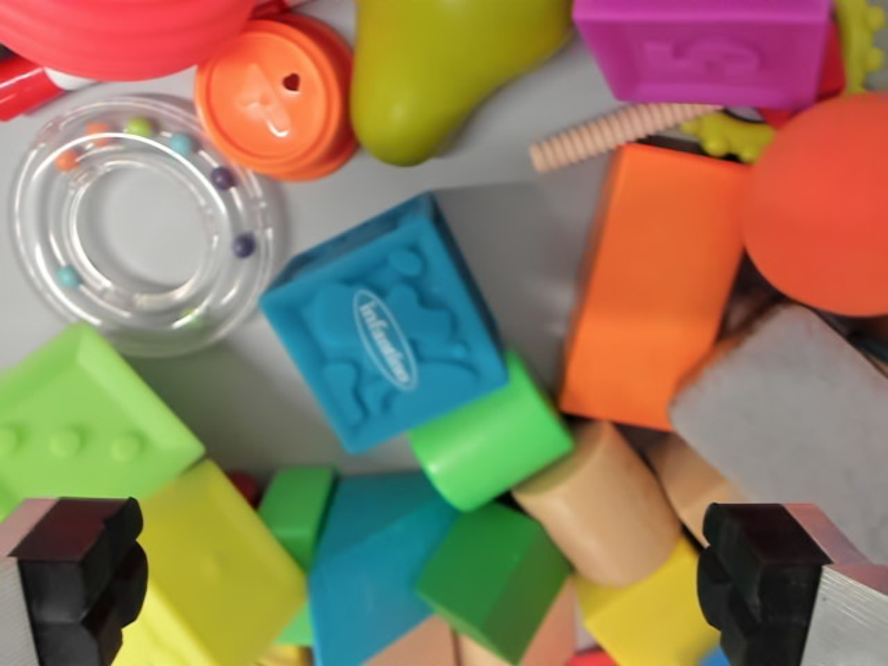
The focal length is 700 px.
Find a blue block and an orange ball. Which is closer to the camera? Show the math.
Blue block: pixel (390, 521), depth ≈ 24.0 cm
Orange ball: pixel (815, 207), depth ≈ 17.6 cm
Depths: 17.6 < 24.0
Closer: orange ball
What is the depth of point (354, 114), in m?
0.20
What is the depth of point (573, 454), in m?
0.24
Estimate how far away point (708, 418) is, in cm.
20.8
